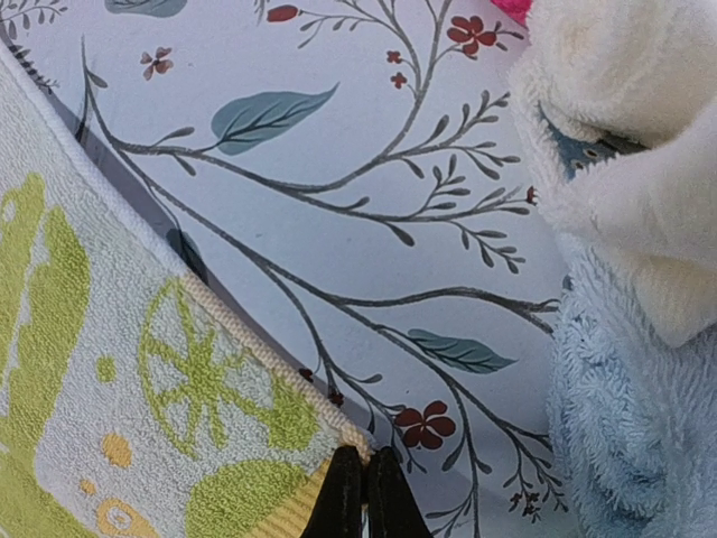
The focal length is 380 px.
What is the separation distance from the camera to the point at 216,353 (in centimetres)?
8.9

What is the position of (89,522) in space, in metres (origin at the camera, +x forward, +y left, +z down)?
(0.091, 0.097, 0.092)

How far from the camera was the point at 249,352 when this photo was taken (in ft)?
0.293

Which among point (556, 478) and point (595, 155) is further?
point (556, 478)

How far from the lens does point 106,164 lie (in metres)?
0.088

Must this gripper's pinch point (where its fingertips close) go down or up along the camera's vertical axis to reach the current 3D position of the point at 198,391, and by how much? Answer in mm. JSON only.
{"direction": "up", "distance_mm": 20}

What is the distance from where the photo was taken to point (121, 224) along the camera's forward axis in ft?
0.282

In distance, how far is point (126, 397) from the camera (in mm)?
88

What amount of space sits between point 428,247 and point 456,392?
0.039 meters

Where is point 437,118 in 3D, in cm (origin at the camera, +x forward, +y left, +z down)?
(8.9, -1.9, -3.7)

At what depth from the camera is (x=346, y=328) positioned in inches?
3.64

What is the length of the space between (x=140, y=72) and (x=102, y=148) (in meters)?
0.024

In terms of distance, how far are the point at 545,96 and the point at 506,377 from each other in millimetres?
71

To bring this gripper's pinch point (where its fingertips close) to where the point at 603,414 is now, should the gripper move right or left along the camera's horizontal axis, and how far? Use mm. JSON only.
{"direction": "right", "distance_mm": 54}

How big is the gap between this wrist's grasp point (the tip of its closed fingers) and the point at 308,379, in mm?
28

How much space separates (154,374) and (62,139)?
7.4cm

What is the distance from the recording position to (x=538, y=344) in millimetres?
94

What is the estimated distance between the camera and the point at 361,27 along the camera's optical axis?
8.7cm

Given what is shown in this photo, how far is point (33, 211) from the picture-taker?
0.084m

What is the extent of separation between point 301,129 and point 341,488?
8.3 centimetres

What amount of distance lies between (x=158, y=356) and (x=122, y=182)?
0.157 ft

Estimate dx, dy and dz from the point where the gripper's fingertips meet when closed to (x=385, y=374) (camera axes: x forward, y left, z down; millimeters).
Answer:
(0, -5, -25)

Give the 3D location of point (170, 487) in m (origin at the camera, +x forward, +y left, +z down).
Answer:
(0.090, 0.056, 0.065)
